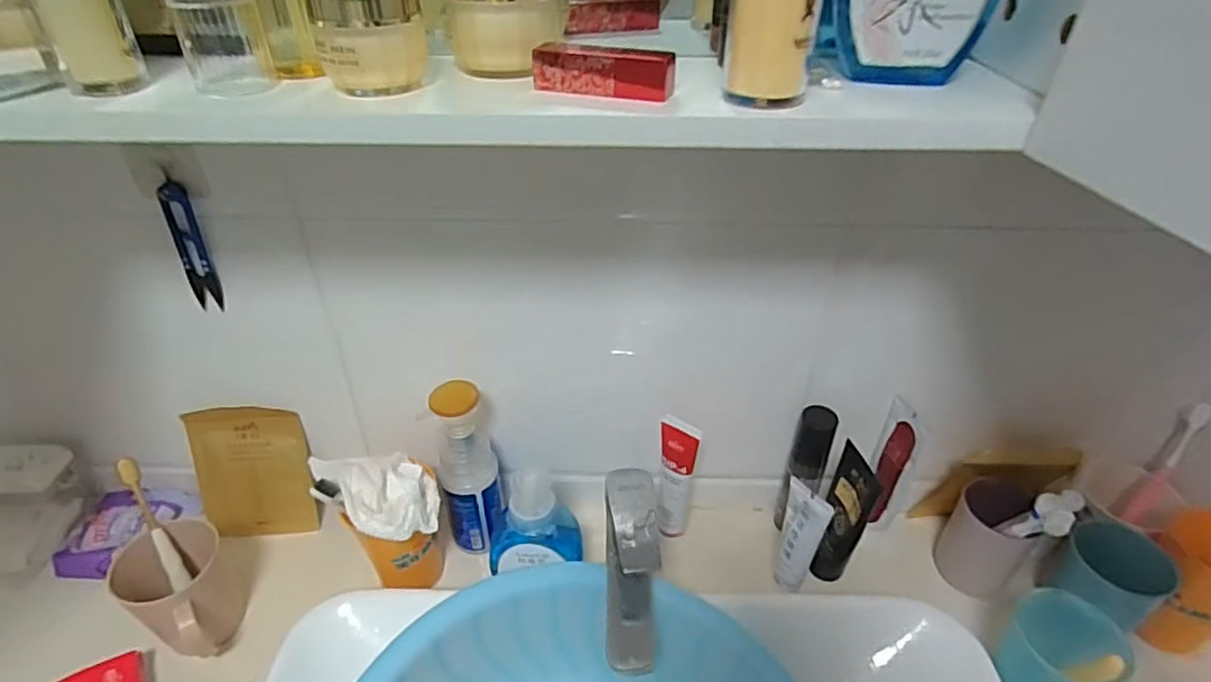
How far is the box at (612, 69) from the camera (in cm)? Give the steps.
Opposite edges: (531, 66), (674, 78)
True span ≈ 7.8 cm
Span in the image = √((674 − 531)² + (78 − 66)²) = 144 px
Focal length ≈ 640 px
Distance = focal length × true span / span in the image = 640 × 7.8 / 144 = 34.7 cm
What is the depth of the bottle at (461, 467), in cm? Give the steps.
Opposite edges: (451, 380), (485, 553)
True span ≈ 17.2 cm
Span in the image = √((485 − 451)² + (553 − 380)²) = 176 px
Distance = focal length × true span / span in the image = 640 × 17.2 / 176 = 62.5 cm
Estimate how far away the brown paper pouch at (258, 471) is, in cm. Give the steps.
Opposite edges: (190, 453), (311, 453)
True span ≈ 12.8 cm
Span in the image = 311 − 190 = 121 px
Distance = focal length × true span / span in the image = 640 × 12.8 / 121 = 67.7 cm
